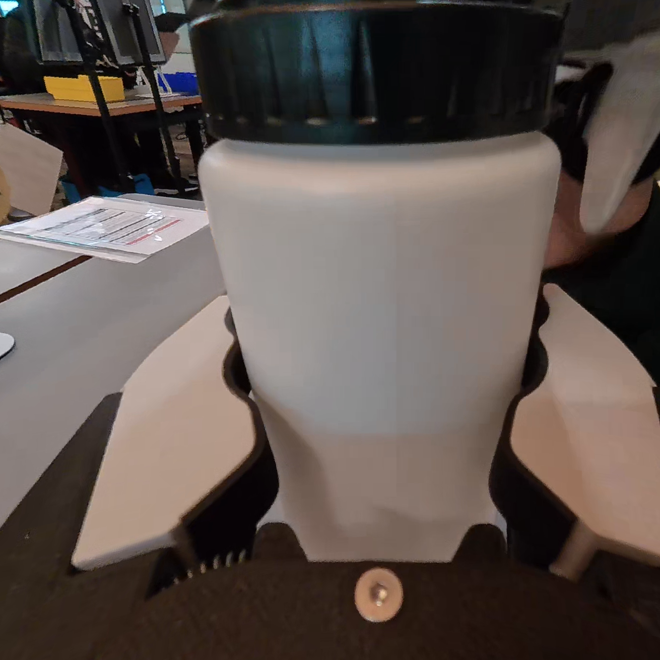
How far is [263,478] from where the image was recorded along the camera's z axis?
77 millimetres

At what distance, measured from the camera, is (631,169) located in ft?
0.293

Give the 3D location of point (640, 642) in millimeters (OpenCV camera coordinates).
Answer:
(35, 35, 42)

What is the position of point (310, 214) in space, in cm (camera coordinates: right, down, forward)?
(-0.2, -1.8, 6.3)

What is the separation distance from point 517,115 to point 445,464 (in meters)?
0.072

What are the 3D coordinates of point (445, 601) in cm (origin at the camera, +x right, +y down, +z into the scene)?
(1.4, 3.3, 4.9)

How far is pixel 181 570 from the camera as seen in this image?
67 mm

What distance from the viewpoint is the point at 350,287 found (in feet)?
0.225

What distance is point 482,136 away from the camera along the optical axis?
5.9cm

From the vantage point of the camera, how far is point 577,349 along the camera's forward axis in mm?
89

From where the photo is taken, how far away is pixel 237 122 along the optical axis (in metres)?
0.067

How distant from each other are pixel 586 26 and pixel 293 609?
141 millimetres

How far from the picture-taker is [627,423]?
0.071 metres

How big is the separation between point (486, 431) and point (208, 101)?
0.087m

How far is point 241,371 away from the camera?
10.6 cm
